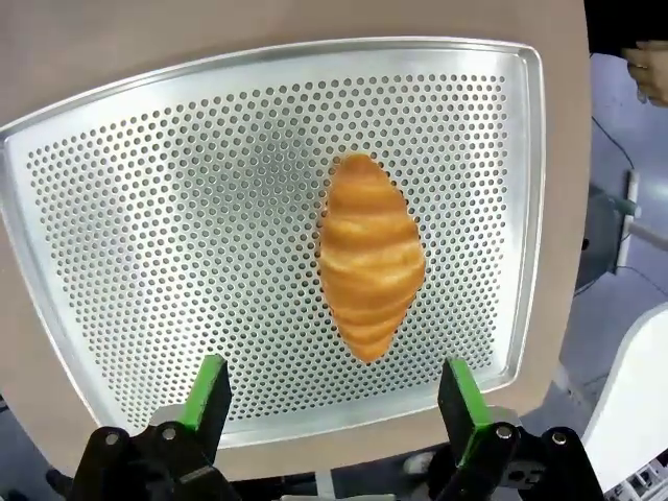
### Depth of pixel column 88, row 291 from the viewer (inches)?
about 9.5 in

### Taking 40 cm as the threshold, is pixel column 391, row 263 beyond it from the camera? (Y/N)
N

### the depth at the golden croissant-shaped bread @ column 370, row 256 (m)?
about 0.220 m

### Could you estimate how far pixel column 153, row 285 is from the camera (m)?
about 0.249 m

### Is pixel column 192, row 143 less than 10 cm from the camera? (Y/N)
N

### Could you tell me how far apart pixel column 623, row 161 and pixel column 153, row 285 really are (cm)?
about 181.5 cm

